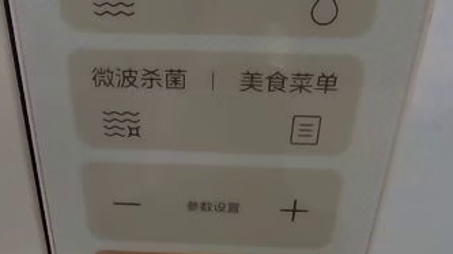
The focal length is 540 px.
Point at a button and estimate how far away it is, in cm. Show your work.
Position in the image: (252, 207)
Opposite edges: (86, 201), (336, 210)
Size in pixels = √((336 - 86)² + (210 - 201)²) = 250 px
Real size ≈ 5.8 cm
Depth = focal length × real size / size in pixels = 540 × 5.8 / 250 = 12.5 cm
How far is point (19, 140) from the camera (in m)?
0.119
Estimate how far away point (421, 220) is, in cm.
30.3
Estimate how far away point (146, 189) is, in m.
0.122
